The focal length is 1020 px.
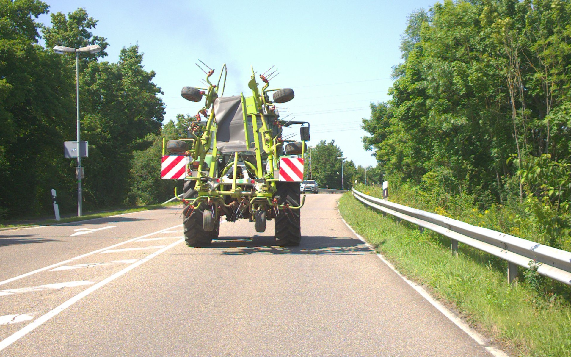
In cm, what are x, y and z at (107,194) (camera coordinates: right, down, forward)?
(-1018, 113, 5884)

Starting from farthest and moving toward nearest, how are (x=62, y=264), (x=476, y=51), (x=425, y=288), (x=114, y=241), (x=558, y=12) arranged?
(x=476, y=51), (x=558, y=12), (x=114, y=241), (x=62, y=264), (x=425, y=288)

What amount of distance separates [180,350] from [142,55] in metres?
54.1

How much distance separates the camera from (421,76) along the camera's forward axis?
43296 mm

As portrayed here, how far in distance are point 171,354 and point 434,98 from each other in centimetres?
3454

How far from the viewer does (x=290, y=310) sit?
1103 centimetres

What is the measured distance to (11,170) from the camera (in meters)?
44.1

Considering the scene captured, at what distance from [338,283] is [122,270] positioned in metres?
3.61

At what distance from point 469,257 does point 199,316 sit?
536 centimetres

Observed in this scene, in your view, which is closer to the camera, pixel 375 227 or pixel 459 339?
pixel 459 339

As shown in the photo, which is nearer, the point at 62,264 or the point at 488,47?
the point at 62,264

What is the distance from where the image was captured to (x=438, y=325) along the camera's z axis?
9833mm

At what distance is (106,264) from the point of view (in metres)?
16.2

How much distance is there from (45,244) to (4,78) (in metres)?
19.7

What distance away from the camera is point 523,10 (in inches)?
1456

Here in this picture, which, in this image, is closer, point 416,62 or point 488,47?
point 488,47

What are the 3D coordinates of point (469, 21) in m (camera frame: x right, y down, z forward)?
(7.08, -5.80, 38.85)

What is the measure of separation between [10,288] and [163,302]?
2.55 meters

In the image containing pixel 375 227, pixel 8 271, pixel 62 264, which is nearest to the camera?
pixel 8 271

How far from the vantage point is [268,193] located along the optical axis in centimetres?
1799

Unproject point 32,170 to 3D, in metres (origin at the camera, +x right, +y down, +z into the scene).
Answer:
(-11.23, -0.17, 45.57)

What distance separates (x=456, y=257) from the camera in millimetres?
14986

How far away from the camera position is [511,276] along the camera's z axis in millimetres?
12382
